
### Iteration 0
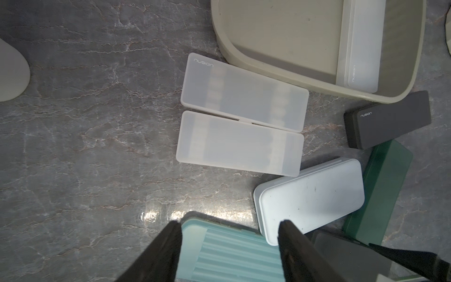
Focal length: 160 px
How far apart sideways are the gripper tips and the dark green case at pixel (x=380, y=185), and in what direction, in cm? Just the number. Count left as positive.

-29.3

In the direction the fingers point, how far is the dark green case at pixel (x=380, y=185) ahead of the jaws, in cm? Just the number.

16.9


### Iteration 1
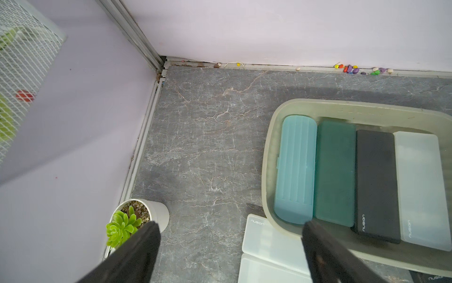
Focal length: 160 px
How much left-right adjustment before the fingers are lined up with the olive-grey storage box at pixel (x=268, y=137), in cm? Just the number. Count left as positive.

-8.6

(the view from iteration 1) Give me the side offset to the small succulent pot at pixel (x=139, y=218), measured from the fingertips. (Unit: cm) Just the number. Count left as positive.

16.4

